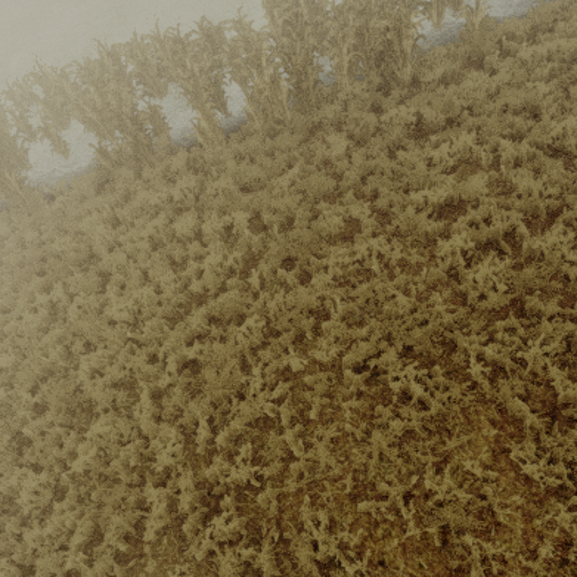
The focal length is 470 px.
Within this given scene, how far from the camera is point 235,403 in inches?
297

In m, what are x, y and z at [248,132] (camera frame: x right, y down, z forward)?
(-0.98, -3.75, 10.99)

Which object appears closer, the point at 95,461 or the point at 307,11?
the point at 95,461

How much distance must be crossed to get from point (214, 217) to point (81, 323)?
340cm

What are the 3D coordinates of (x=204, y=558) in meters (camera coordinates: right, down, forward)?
(-1.22, 3.74, 6.79)

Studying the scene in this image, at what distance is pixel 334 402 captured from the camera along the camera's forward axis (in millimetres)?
7427

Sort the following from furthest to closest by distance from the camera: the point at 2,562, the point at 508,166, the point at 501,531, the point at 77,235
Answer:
the point at 77,235 > the point at 508,166 > the point at 2,562 > the point at 501,531

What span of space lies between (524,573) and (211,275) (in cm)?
602

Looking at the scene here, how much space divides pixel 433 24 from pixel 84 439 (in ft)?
38.7

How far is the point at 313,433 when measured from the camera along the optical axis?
7325mm

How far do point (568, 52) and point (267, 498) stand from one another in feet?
32.4

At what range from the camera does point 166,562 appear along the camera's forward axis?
6.86 metres

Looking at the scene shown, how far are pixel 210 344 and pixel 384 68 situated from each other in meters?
7.08

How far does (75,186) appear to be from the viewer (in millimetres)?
11270

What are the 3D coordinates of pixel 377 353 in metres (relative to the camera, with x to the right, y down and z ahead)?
(1.33, 0.99, 7.73)

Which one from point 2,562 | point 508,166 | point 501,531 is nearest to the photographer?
point 501,531

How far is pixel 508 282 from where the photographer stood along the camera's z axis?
7.46 m

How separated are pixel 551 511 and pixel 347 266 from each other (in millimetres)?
4340

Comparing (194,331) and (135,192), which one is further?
(135,192)

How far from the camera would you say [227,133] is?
1144cm

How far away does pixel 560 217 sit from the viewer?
7.97 m

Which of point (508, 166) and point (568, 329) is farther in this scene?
point (508, 166)

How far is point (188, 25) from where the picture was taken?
16.0 m
